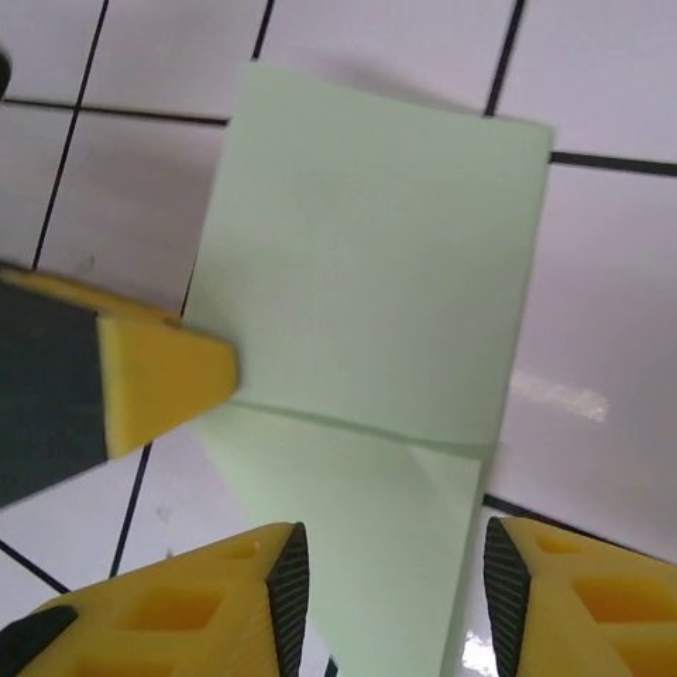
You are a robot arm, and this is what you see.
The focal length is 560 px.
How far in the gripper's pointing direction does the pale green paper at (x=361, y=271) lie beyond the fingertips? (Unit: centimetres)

9.8

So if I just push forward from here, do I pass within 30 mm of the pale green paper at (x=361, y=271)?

Yep

